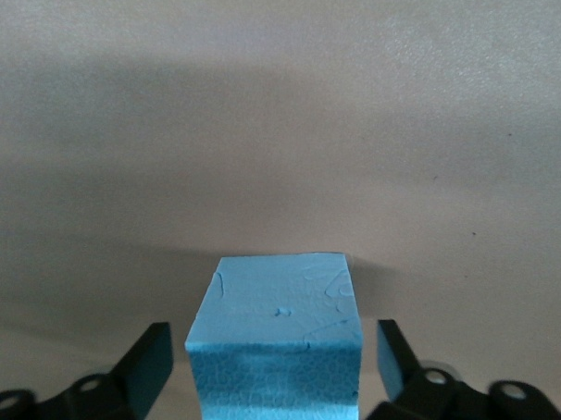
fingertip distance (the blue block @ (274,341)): 49 millimeters
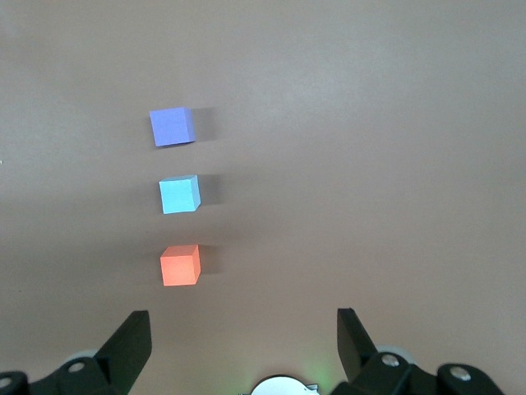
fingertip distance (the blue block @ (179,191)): 435 millimeters
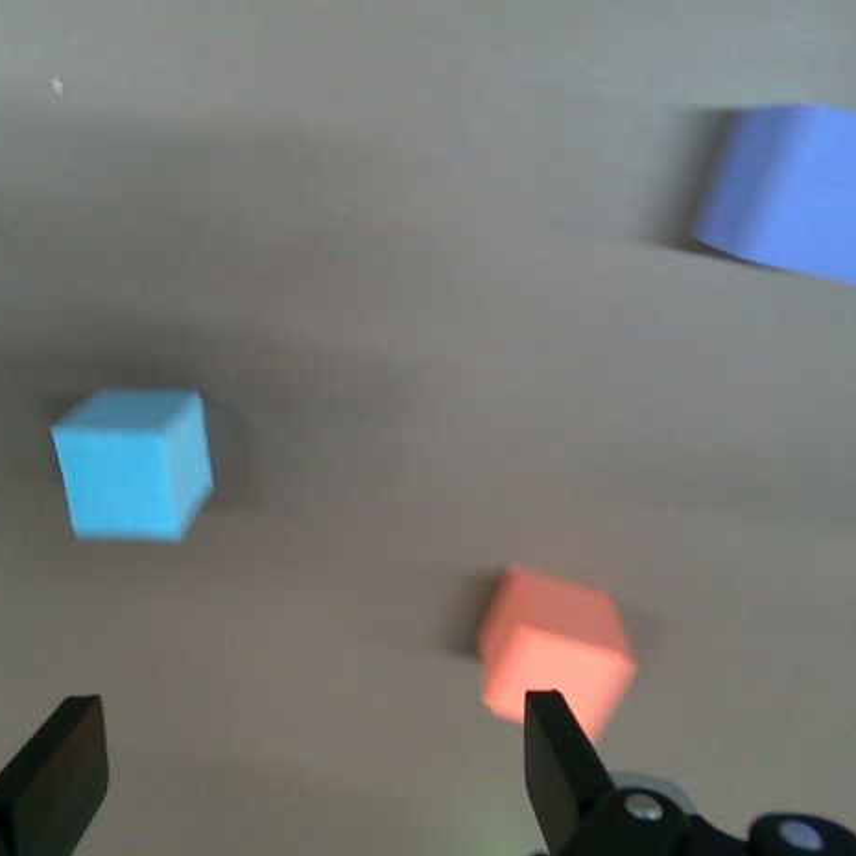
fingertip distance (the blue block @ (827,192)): 276 millimeters
